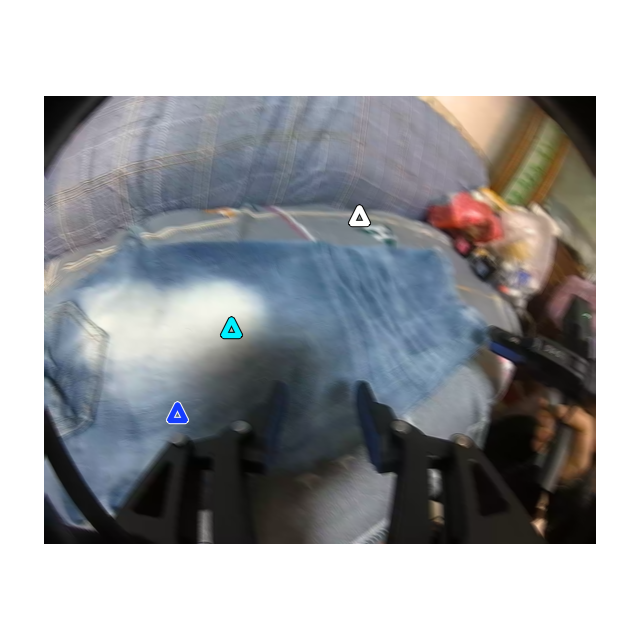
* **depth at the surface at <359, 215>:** 372 mm.
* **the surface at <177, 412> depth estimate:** 105 mm.
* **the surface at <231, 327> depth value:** 147 mm.
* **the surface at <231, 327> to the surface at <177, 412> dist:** 73 mm.
